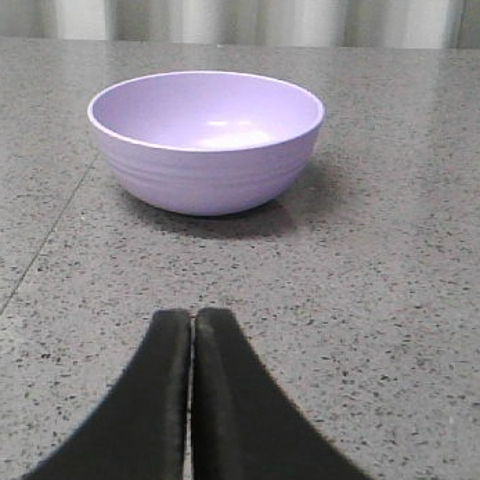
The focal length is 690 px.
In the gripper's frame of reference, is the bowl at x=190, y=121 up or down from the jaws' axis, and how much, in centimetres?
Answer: It's 4.8 centimetres down.
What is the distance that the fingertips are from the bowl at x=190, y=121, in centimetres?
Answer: My estimate: 33.2 centimetres.
